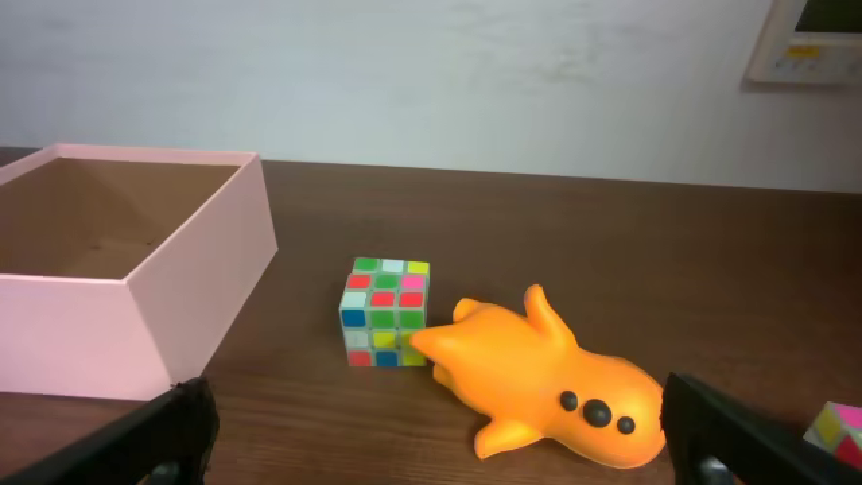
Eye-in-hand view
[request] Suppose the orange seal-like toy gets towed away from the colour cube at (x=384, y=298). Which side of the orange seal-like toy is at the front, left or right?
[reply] right
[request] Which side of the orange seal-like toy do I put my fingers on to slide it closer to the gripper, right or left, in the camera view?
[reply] right
